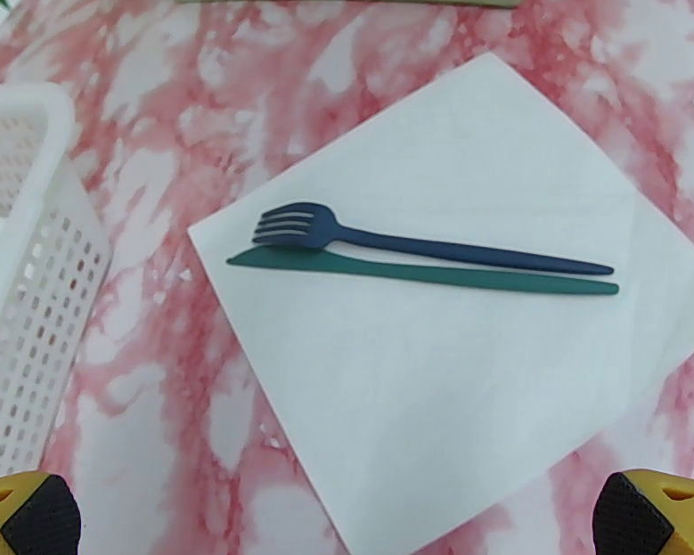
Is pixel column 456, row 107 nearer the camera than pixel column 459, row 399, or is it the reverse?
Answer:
pixel column 459, row 399
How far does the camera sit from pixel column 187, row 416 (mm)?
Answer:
277 mm
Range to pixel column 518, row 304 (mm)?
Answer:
258 mm
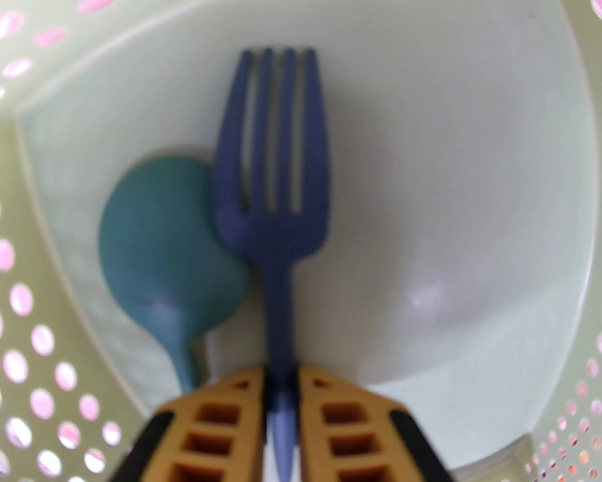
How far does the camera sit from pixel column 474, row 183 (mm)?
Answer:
67 mm
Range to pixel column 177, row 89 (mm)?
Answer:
66 mm
